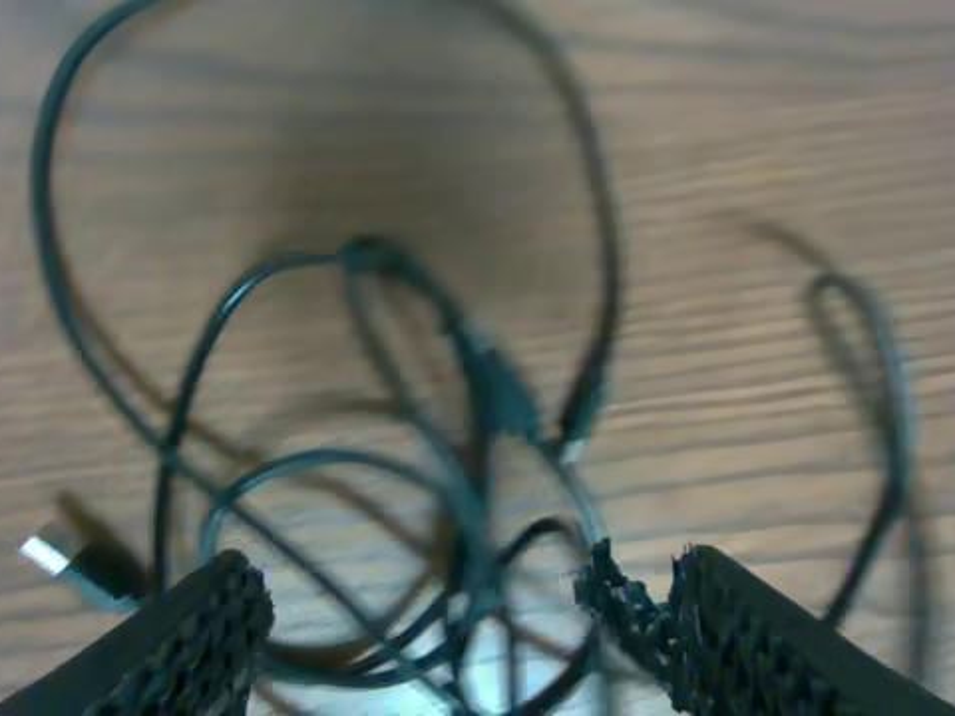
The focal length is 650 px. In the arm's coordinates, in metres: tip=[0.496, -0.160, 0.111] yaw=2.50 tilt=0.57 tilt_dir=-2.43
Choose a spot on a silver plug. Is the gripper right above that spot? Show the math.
Silver plug: at (62, 561)
Where the gripper would land: (415, 499)
Error right in the image ~ -0.103 m
Error up in the image ~ -0.017 m
Image right, in the arm's axes = (cos(yaw), sin(yaw)) = (cos(2.50), sin(2.50)) = (-0.801, 0.598)
Image up, in the arm's axes = (-sin(yaw), cos(yaw)) = (-0.598, -0.801)
Move = error right * image right + error up * image up = -0.103 * (-0.801, 0.598) + (-0.017) * (-0.598, -0.801) = (0.093, -0.048) m
Target = tip + move = (0.496, -0.160) + (0.093, -0.048) = (0.589, -0.208) m
Length of the move = sqrt(0.093**2 + (-0.048)**2) = 0.105 m
Lined up (within 0.02 m)? 0.105 >= 0.02, so no
